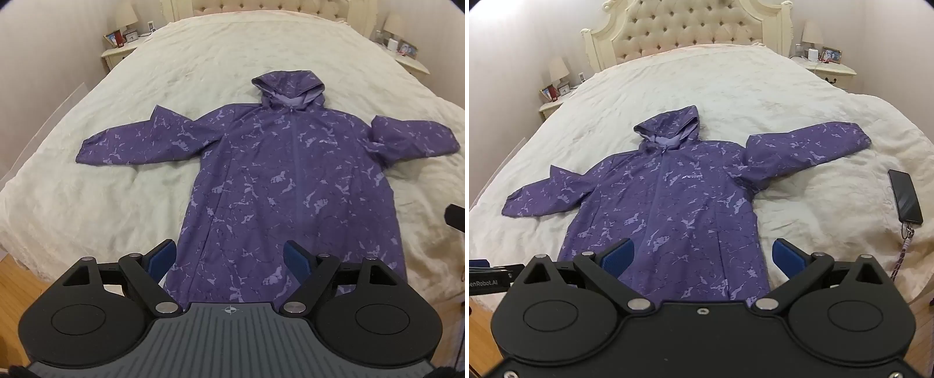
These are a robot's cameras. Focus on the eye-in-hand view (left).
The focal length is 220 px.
I'm trying to tell which is farther from the camera, the purple hooded jacket at (279, 186) or the bed at (159, 72). Answer in JSON.
Answer:
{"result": "bed"}
I want to know how far the cream bedspread at (87, 197) is from the camera. Answer in millimetres. Answer in JSON.
Answer:
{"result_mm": 418}
In terms of depth, which comes first from the camera: pixel (373, 35) or pixel (237, 83)? Answer in JSON.
Answer:
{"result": "pixel (237, 83)"}
Is pixel (288, 288) in excess of 570 mm from the lens? Answer in JSON.
Answer:
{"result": false}
